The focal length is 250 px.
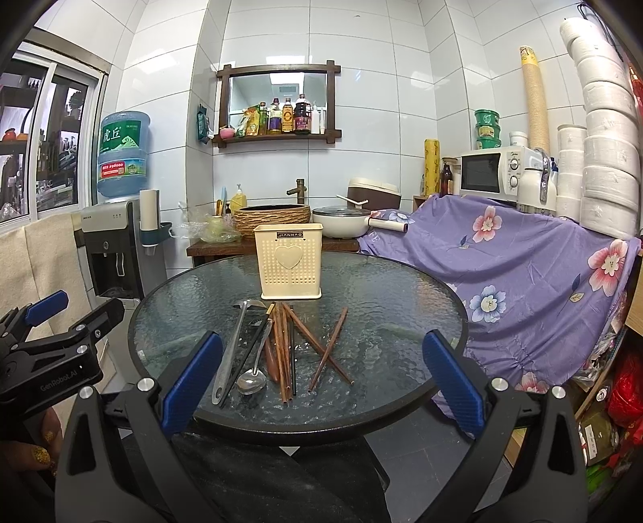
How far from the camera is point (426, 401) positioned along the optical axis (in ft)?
0.868

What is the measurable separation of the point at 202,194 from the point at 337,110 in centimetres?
96.5

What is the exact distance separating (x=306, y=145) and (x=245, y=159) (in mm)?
384

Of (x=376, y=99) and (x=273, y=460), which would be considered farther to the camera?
(x=376, y=99)

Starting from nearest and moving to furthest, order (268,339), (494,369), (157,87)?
(268,339), (494,369), (157,87)

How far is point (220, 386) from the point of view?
0.275 metres

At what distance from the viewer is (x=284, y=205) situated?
1397 millimetres

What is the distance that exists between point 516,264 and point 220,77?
1.844m

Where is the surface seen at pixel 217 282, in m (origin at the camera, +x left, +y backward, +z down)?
(0.288, -0.646, 0.063)

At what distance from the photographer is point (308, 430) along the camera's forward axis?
21.8 centimetres

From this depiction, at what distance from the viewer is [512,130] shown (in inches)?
38.48

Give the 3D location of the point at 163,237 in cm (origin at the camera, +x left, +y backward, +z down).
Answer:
(68.8, -92.2, -9.9)

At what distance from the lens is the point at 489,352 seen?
63.3cm

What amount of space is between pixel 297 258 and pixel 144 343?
0.355 m

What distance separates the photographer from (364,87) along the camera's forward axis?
1.319 m

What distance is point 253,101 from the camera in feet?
4.236

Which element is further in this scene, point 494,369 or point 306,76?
point 306,76

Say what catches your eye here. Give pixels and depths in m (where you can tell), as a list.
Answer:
- water jug (123, 152)
- cream utensil holder (288, 260): 0.518 m
